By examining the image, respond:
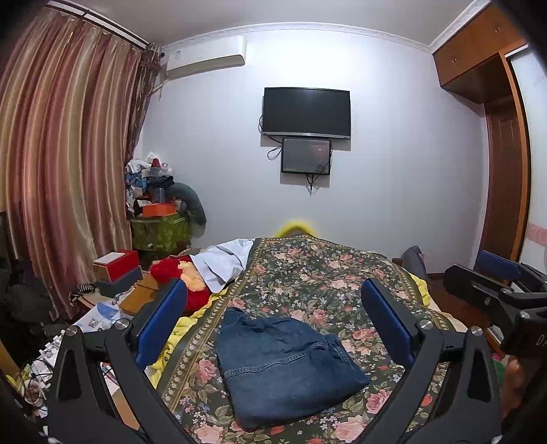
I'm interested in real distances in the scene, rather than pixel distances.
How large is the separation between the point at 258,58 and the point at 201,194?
4.757 ft

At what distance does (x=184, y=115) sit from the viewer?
1.78 metres

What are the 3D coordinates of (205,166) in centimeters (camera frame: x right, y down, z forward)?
(-64.6, -50.3, 184.4)

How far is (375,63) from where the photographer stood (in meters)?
1.41

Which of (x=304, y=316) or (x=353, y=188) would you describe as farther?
(x=353, y=188)

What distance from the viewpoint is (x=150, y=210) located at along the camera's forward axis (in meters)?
1.44

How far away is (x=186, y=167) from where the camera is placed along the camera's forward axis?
1869 millimetres

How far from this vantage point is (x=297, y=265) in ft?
3.02

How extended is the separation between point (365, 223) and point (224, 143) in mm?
1457

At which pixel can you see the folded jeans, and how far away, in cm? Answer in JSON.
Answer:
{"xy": [287, 369], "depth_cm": 33.2}

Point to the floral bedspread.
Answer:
[328,273]

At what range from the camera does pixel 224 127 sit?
1749 mm

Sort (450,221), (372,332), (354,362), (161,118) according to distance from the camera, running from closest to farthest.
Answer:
1. (354,362)
2. (372,332)
3. (450,221)
4. (161,118)

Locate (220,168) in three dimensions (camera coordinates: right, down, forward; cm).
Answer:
(-49.3, -46.6, 183.2)

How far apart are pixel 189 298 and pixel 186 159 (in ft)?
5.18

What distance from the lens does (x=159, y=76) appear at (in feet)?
5.59

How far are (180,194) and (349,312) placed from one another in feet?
5.22

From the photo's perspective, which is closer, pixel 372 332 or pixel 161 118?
pixel 372 332

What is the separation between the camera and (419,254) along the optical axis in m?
1.58
